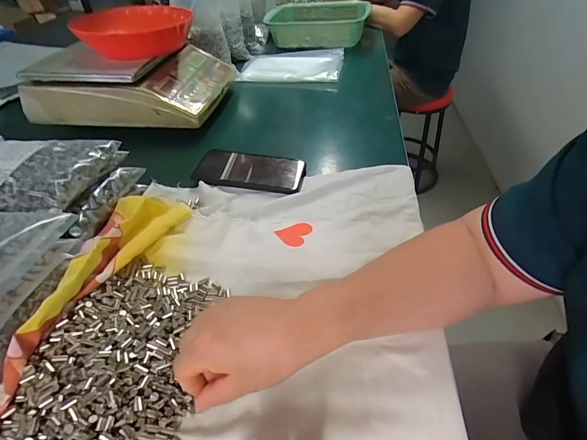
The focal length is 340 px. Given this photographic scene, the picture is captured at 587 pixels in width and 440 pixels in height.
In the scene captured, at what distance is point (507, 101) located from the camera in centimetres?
158.0

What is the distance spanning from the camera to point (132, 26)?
0.688m

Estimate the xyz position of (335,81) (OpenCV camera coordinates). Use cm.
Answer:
(10.3, -32.4, 78.9)

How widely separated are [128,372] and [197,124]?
17.37 inches

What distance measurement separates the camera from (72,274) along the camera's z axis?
0.344m

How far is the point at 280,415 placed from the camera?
0.271 meters

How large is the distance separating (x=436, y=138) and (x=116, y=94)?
4.643ft

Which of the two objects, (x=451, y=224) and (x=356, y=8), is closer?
(x=451, y=224)

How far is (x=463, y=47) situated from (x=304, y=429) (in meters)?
1.446

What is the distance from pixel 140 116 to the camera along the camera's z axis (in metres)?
0.624

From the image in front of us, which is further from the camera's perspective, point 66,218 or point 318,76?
point 318,76

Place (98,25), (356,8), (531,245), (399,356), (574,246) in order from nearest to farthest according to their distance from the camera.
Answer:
(574,246), (531,245), (399,356), (98,25), (356,8)

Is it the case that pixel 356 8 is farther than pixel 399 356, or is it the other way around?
pixel 356 8

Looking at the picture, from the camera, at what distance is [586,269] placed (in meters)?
0.213

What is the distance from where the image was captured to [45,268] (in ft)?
1.111

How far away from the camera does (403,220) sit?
0.427 metres

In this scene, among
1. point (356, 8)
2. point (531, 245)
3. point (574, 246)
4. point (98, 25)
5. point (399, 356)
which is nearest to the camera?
point (574, 246)

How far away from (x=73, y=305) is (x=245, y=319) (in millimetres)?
202

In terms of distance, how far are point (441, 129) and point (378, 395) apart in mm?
1521

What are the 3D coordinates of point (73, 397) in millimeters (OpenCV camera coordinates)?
(-169, 138, 274)

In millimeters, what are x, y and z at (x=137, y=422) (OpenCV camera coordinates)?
(-119, 157, 269)

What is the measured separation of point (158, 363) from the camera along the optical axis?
0.301 meters

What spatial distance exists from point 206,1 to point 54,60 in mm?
380
